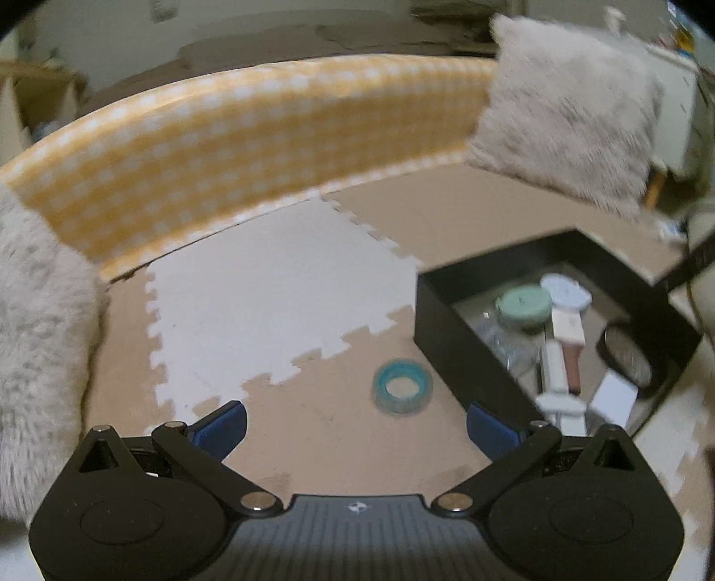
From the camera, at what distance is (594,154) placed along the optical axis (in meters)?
0.405

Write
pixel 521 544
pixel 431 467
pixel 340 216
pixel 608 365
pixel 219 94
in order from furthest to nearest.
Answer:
pixel 340 216 > pixel 219 94 > pixel 608 365 > pixel 431 467 > pixel 521 544

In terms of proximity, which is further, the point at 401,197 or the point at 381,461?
the point at 401,197

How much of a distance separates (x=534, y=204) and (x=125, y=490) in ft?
1.897

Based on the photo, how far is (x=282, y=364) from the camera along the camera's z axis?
27.1 centimetres

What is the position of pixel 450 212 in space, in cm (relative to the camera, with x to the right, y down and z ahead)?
(13.3, -16.1, 43.9)

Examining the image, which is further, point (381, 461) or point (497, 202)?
point (497, 202)

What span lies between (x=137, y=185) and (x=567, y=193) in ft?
2.234

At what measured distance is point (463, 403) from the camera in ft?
0.740

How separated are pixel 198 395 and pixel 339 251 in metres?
0.225

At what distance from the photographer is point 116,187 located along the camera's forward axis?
0.316 meters

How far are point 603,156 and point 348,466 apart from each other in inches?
24.01

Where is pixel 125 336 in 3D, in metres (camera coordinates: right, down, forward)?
(-0.258, 0.012, 0.309)

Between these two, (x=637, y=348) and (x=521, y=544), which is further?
(x=637, y=348)

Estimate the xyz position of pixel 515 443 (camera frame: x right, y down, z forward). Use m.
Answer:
(0.050, 0.037, 0.093)

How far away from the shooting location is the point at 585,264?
0.276 metres

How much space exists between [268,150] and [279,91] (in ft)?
0.288

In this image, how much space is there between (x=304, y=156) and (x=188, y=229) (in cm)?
20.1

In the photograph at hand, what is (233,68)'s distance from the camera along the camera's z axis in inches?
40.45

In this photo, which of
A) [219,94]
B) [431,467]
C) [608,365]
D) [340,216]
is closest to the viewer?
[431,467]

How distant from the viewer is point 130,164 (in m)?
0.306

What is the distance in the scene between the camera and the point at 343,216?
448 millimetres

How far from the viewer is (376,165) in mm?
526
